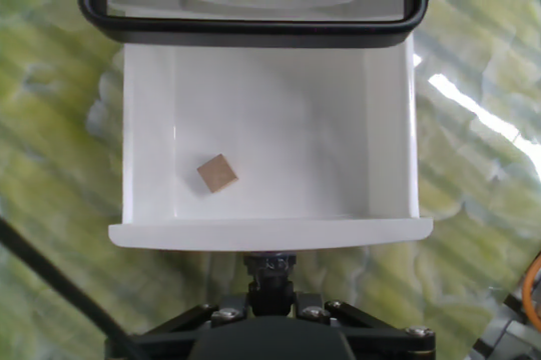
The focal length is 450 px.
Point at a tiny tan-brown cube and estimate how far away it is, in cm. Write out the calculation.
Pixel: (217, 174)
Opposite edges: (204, 181), (230, 166)
Apparent span = √((230 − 204)² + (181 − 166)²) = 30 px
Physical span ≈ 1.9 cm
Distance from the camera = focal length × physical span ÷ apparent span = 450 × 1.9 ÷ 30 = 28.5 cm
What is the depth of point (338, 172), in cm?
29.7
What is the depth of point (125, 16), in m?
0.23
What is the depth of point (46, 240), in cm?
32.3
